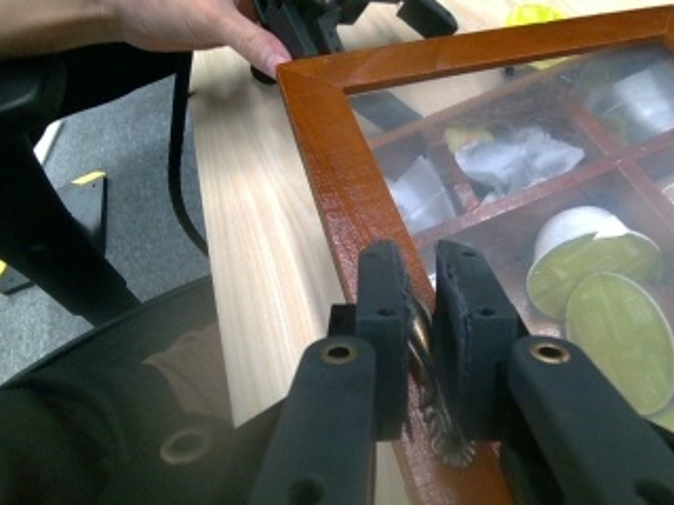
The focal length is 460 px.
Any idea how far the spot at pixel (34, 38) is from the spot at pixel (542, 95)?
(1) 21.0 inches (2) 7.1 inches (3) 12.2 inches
3

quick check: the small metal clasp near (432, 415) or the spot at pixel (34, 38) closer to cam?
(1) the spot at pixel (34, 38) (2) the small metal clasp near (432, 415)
2

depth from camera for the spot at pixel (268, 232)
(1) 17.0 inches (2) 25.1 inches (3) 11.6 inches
3

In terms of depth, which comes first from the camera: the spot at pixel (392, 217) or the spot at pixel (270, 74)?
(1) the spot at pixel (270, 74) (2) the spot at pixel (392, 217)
2

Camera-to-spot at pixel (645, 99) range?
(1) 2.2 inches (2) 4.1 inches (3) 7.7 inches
3

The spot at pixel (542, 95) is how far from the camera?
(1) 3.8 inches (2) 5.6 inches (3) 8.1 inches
3

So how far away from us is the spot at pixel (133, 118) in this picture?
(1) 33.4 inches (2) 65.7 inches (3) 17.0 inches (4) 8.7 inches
2

